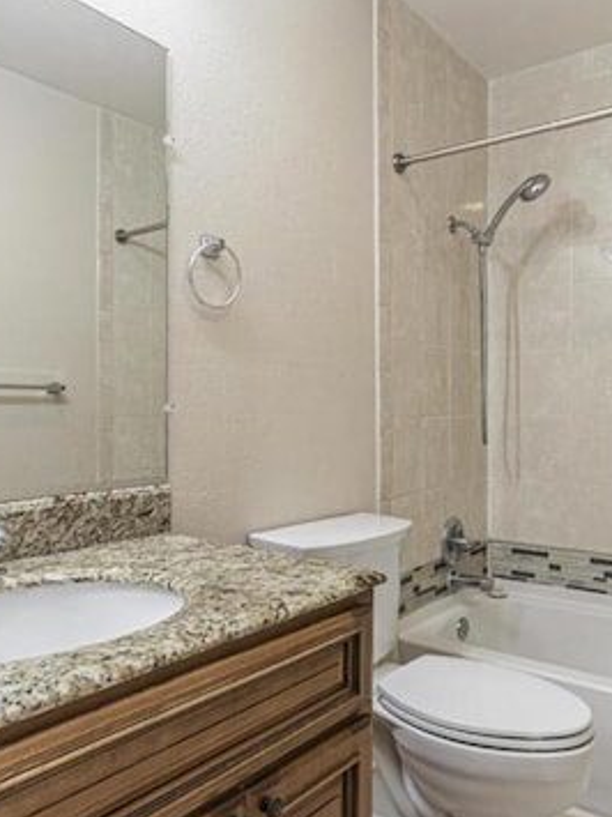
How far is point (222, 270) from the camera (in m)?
1.489
